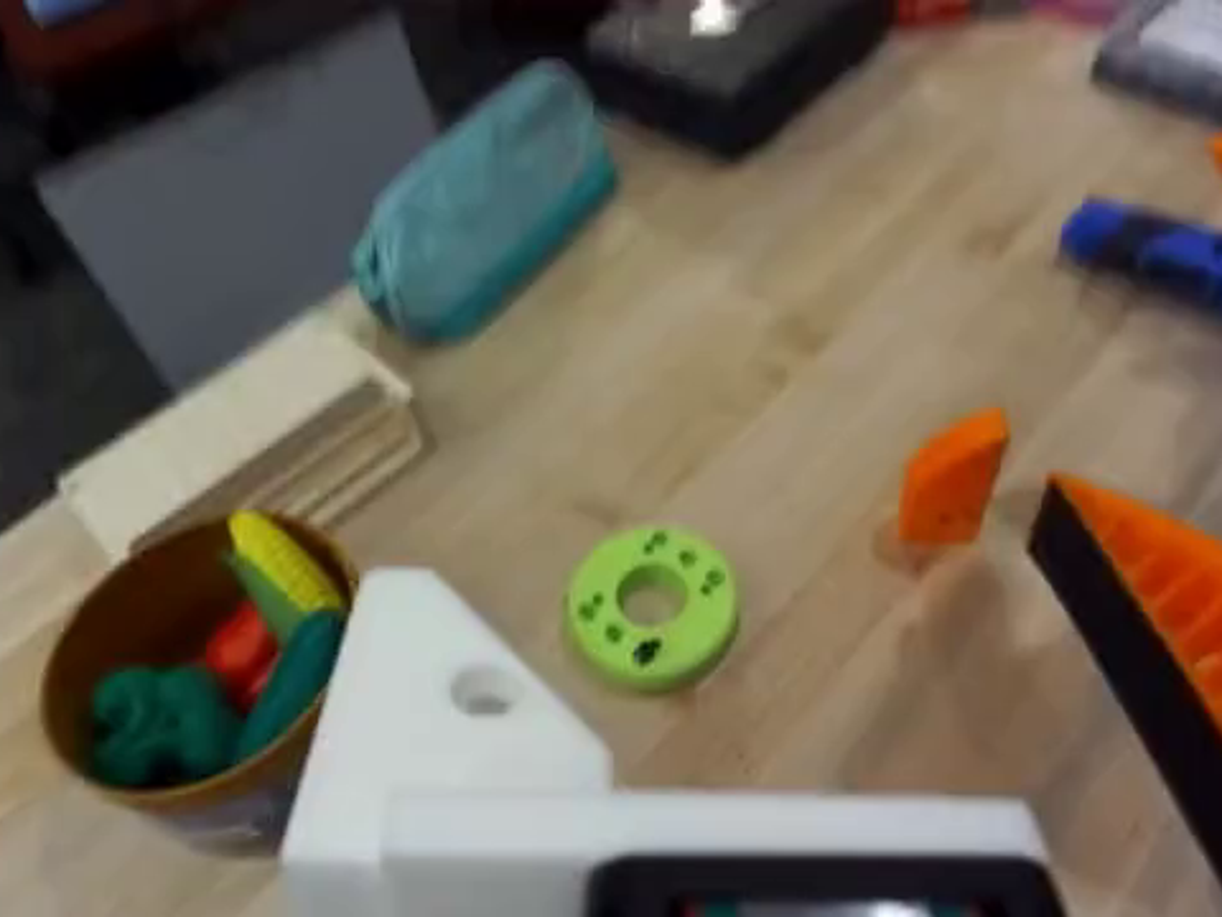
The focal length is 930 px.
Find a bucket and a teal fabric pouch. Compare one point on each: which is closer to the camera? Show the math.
Bucket: pixel (146, 620), depth ≈ 45.2 cm
Teal fabric pouch: pixel (487, 205), depth ≈ 63.9 cm
Comparison: 45.2 < 63.9
Closer: bucket
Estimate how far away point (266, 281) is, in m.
1.580
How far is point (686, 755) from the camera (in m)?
0.448
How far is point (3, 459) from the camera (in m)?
1.871
